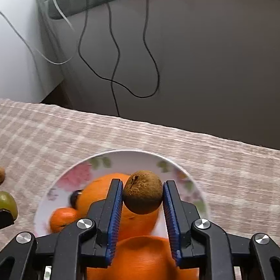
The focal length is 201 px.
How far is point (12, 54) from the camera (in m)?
0.487
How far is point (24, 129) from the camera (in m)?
0.344
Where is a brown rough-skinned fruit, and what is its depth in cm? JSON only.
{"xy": [142, 196], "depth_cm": 11.1}
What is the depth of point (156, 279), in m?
0.094
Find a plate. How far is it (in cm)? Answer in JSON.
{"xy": [172, 170], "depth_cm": 20.6}
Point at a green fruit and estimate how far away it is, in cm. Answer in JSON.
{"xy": [1, 202], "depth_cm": 14.9}
